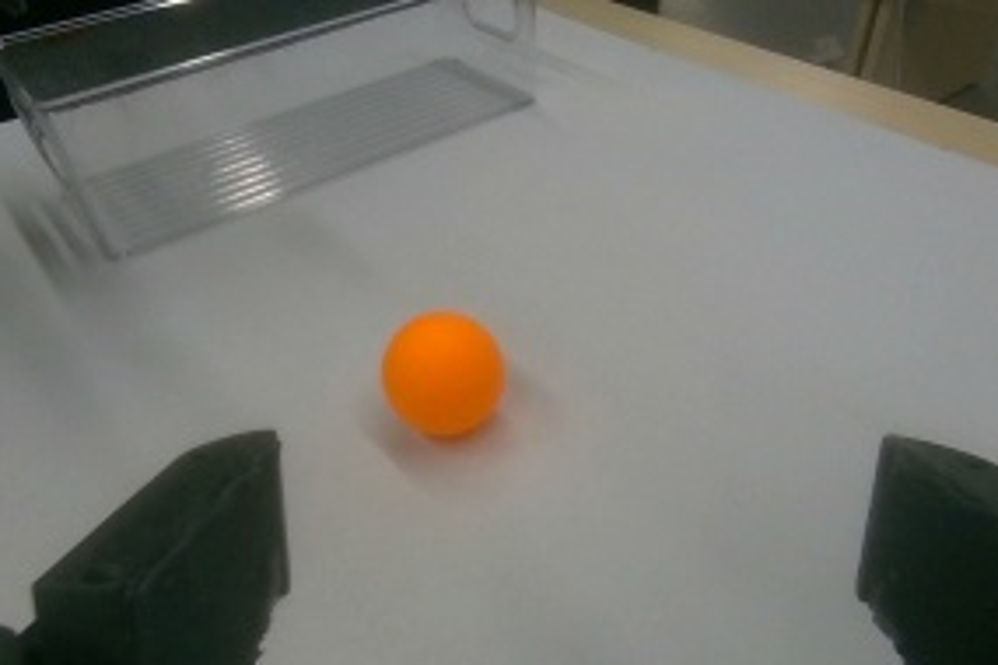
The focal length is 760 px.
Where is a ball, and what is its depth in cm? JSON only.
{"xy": [442, 372], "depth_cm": 23.6}
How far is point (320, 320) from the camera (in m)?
0.311
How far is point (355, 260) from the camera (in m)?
0.339
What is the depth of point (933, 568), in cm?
8.3
